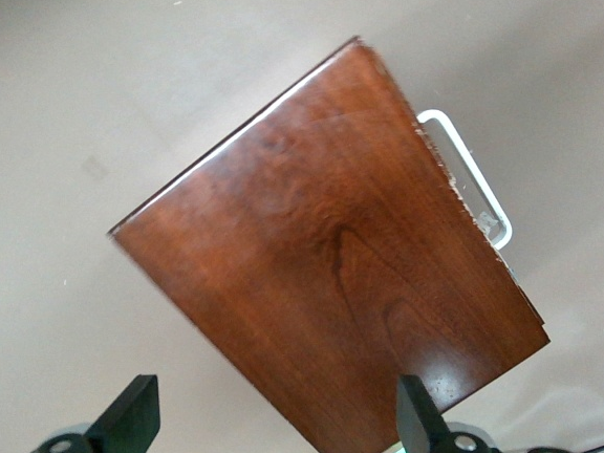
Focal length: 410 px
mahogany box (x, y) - (331, 280)
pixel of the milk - milk not visible
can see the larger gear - no
